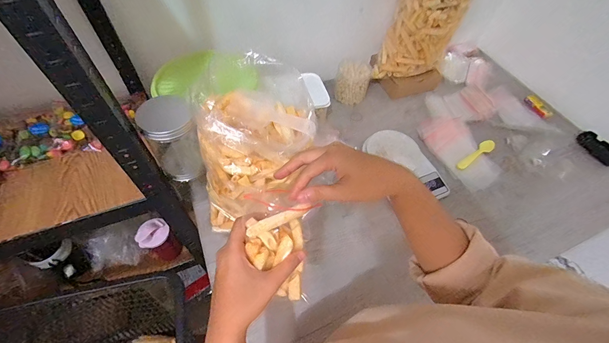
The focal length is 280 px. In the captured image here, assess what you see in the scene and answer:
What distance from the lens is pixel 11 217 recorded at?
0.50 metres

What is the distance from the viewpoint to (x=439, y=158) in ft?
2.38

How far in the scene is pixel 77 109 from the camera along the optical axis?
1.133 feet

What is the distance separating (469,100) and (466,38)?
41.9 centimetres

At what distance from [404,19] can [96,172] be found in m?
0.78

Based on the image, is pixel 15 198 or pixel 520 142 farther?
pixel 520 142

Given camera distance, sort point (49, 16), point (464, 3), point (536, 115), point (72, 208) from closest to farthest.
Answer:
point (49, 16) < point (72, 208) < point (464, 3) < point (536, 115)

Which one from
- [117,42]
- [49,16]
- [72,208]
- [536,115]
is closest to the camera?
[49,16]

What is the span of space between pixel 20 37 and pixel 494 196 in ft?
2.80

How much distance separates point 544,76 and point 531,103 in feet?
0.27

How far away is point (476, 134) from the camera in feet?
2.54

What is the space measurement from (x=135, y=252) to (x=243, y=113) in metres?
0.56

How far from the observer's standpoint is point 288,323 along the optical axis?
20.01 inches

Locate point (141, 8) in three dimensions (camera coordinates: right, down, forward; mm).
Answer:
(-326, -326, 568)

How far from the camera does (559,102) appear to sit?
885 millimetres

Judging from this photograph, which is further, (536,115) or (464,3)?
(536,115)

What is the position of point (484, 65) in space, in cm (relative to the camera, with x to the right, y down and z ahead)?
(60.4, -35.5, 95.6)

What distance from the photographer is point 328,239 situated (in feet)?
1.96

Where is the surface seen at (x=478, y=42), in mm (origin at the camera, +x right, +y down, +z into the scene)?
(631, -469, 1032)

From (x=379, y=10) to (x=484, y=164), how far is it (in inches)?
19.78

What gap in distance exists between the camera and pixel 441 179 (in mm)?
689

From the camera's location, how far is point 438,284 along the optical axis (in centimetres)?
33.5
